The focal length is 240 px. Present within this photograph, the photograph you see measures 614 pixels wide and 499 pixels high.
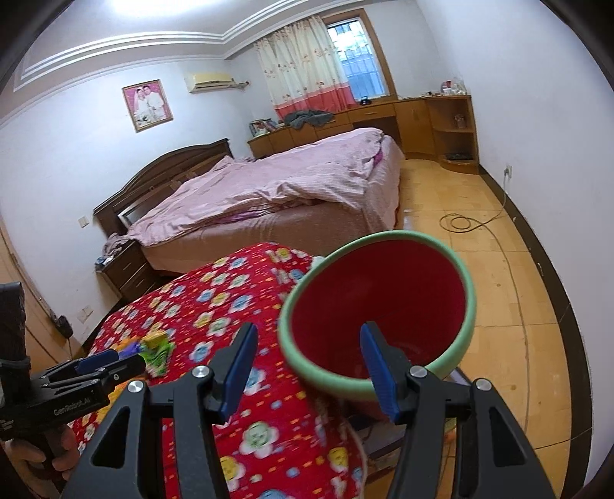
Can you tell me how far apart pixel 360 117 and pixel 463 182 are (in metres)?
1.618

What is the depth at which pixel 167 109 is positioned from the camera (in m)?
2.025

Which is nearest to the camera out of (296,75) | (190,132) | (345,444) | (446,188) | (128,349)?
(345,444)

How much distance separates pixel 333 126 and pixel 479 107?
77.10 inches

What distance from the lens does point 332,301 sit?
37.8cm

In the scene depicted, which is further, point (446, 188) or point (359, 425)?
point (446, 188)

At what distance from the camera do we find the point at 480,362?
0.607 meters

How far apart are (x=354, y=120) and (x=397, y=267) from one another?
2.995 m

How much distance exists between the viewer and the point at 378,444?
12.42 inches

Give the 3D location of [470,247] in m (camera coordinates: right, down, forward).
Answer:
(0.894, -0.108, 1.073)

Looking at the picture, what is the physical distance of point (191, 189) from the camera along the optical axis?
83.83 inches

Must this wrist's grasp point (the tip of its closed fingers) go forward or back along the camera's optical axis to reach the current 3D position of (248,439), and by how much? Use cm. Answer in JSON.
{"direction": "forward", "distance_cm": 5.0}

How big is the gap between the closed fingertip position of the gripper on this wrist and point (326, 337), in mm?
267

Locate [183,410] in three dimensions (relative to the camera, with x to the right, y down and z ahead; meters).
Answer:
(-0.038, 0.044, 0.055)

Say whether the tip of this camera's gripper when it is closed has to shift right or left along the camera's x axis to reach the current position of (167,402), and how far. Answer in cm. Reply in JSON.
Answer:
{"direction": "left", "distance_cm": 5.0}

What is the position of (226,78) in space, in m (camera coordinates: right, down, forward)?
(-1.246, -2.899, 2.616)

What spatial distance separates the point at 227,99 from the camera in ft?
9.383

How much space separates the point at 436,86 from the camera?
2.034m

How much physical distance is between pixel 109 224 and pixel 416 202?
107.44 inches

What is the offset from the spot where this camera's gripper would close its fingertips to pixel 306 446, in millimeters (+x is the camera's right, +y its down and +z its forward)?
(-3, 123, 36)

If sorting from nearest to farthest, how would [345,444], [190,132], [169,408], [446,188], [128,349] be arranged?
[169,408], [345,444], [128,349], [446,188], [190,132]

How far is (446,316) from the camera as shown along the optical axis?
0.300m

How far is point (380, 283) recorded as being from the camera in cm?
37.5

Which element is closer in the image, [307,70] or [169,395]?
[169,395]

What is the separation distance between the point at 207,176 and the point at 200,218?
4.499 ft

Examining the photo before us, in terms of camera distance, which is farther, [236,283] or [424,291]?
[236,283]

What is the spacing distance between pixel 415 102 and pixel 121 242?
334.5 cm
